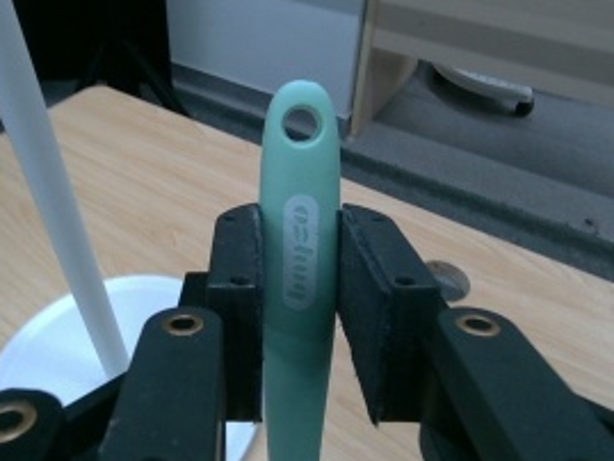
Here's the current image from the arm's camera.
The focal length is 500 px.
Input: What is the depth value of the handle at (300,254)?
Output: 10.2 centimetres.
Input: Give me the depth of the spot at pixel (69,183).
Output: 22.7 centimetres.
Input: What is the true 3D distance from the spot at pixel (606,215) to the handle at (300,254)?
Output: 167.1 centimetres.
